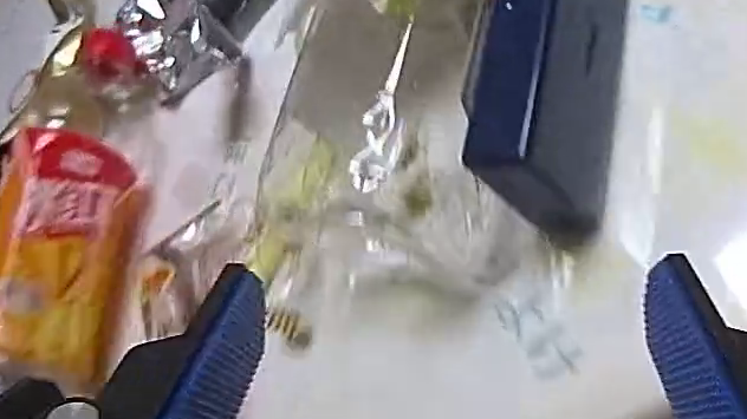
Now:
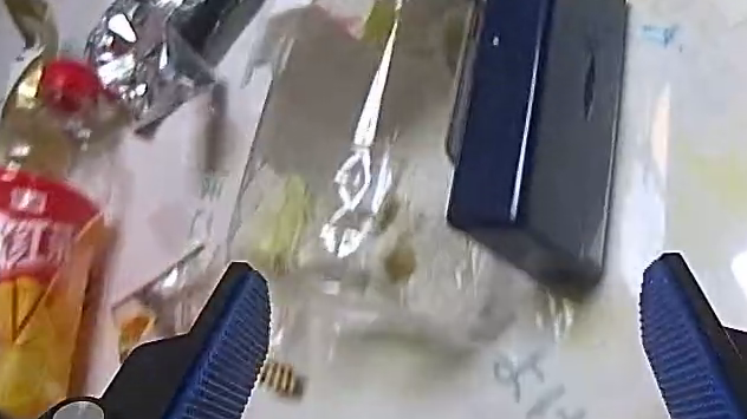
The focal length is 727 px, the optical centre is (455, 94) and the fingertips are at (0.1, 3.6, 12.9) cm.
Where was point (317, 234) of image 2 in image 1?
[344, 171]
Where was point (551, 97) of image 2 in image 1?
[556, 63]
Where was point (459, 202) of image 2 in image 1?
[472, 147]
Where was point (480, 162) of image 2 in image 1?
[491, 116]
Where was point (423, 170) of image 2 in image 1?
[439, 125]
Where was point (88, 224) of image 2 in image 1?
[129, 188]
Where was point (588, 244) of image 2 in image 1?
[587, 199]
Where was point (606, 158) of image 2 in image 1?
[605, 123]
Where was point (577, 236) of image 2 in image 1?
[578, 188]
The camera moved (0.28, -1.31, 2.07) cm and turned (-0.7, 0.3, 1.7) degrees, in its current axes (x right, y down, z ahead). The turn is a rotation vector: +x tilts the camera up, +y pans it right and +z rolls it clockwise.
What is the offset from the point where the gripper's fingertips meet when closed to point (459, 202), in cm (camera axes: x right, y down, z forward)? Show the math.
Same point in image 1: (472, 147)
Lens distortion: small
With the camera's turn undone = (472, 147) rotated by (0.7, -0.3, -1.7) degrees = (470, 138)
Shift in y = 138 - 202 = -64 px
Pixels from centre = 138 - 94 = 44 px
Depth = (focal length * move down - pixels from centre * move ahead) / shift = (727 * (-1.31) - 44 * 2.07) / (-64) = (-952.37 - 91.08) / (-64) = -1043.45 / (-64) = 16.3 cm
Right of the camera = (x - centre x) * depth / focal length = (459 - 455) * 16.3 / 727 = 0.1 cm
Down from the camera = (y - centre y) * depth / focal length = (202 - 94) * 16.3 / 727 = 2.4 cm
Offset = (right, down, depth) - fingertips = (0.1, 2.4, 16.3) - (0.1, 3.6, 12.9) = (0.0, -1.2, 3.4) cm
Is that point where the fingertips would close? no
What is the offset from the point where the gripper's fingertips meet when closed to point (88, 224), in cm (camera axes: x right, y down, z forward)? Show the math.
Same point in image 1: (129, 188)
Lens distortion: too large to triangulate
Estimated depth: about 27.3 cm
Right of the camera: about -15.4 cm
Down from the camera: about 5.5 cm
Offset = (right, down, depth) - fingertips = (-15.4, 5.5, 27.3) - (0.1, 3.6, 12.9) = (-15.5, 1.9, 14.4) cm
Is that point where the fingertips would close? no
